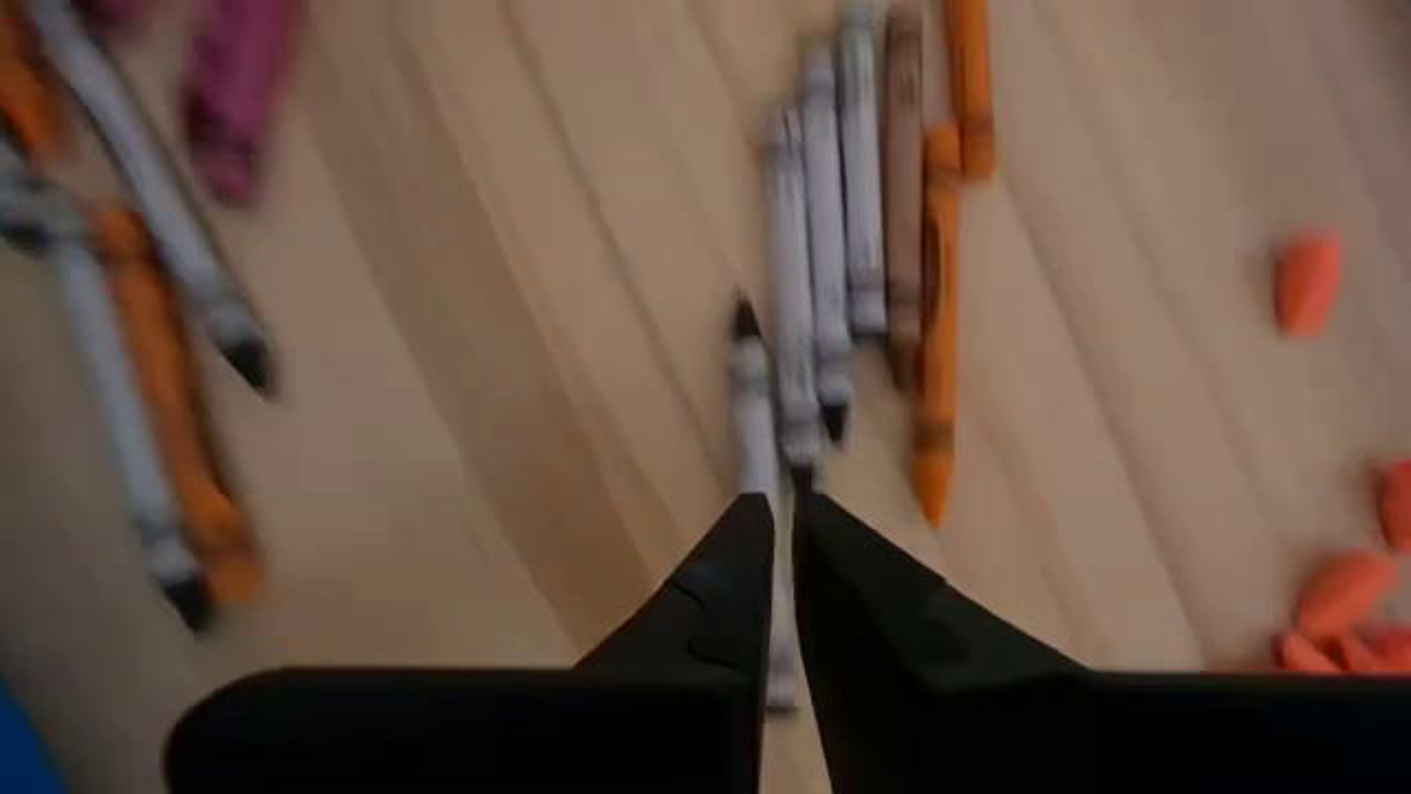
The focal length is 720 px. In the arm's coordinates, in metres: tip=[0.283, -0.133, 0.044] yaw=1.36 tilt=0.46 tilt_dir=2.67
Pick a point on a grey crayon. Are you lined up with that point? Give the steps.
Grey crayon: pixel (752, 409)
Going straight down, the gripper lands at: (730, 503)
Error right in the image ≈ 0.005 m
Error up in the image ≈ 0.021 m
Image right, in the arm's axes = (cos(yaw), sin(yaw)) = (cos(1.36), sin(1.36)) = (0.209, 0.978)
Image up, in the arm's axes = (-sin(yaw), cos(yaw)) = (-0.978, 0.209)
Move = error right × image right + error up × image up = 0.005 × (0.209, 0.978) + 0.021 × (-0.978, 0.209) = (-0.019, 0.009) m
Goal = tip + move = (0.283, -0.133) + (-0.019, 0.009) = (0.264, -0.124) m
Distance to move = √((-0.019)² + 0.009²) = 0.021 m
Lined up (within 0.02 m)? 0.021 ≥ 0.02, so no
